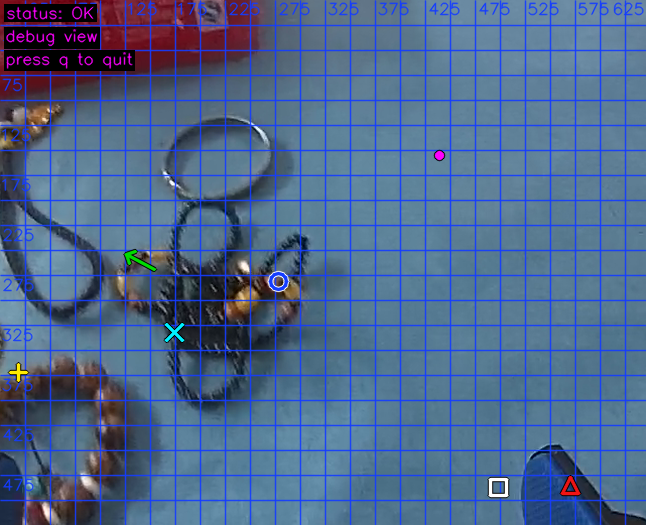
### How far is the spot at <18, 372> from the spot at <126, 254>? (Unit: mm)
65

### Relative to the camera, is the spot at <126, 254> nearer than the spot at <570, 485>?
no

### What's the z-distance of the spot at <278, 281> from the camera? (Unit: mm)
205

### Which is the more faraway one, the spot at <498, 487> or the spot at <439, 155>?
spot at <439, 155>

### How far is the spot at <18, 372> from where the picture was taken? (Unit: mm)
208

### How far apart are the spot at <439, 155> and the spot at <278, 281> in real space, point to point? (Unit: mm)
108

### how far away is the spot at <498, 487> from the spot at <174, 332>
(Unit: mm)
123

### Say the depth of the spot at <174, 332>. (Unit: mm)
215

